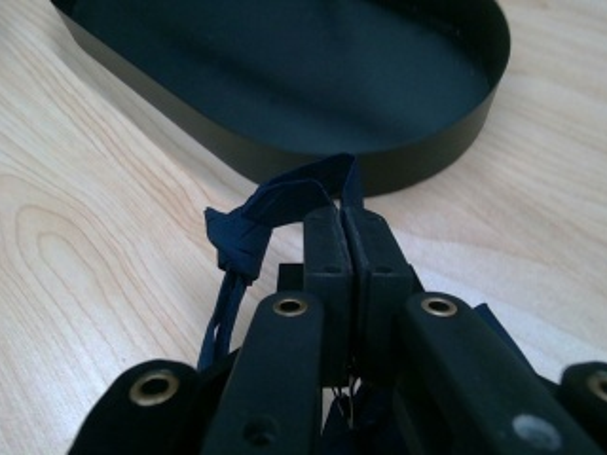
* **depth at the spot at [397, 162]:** 15.9 cm
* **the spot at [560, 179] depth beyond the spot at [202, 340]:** 2.4 cm
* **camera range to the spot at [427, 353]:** 6.1 cm
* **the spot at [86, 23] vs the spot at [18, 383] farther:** The spot at [86, 23]
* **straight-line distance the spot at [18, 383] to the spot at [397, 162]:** 16.1 cm
